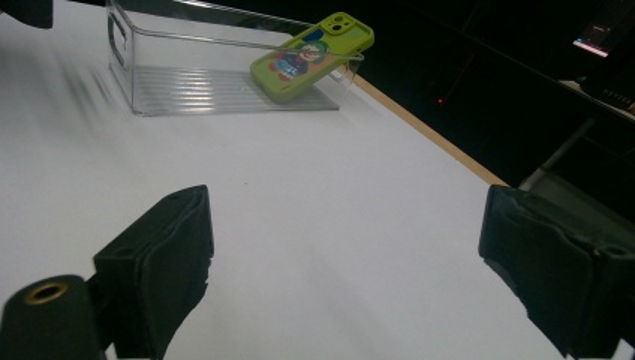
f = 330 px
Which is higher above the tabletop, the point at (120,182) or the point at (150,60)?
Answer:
the point at (150,60)
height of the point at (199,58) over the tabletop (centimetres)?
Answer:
roughly 5.6 cm
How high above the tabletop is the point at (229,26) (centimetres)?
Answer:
roughly 5.6 cm
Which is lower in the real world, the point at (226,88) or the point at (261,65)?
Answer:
the point at (226,88)
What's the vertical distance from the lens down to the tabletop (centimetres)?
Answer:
roughly 17.2 cm
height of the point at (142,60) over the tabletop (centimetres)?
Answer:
roughly 5.0 cm
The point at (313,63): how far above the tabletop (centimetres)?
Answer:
roughly 6.1 cm
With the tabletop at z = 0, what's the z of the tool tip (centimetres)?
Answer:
roughly 10.5 cm
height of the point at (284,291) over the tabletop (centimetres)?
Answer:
roughly 0.0 cm
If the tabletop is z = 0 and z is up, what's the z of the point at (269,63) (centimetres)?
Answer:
roughly 5.6 cm
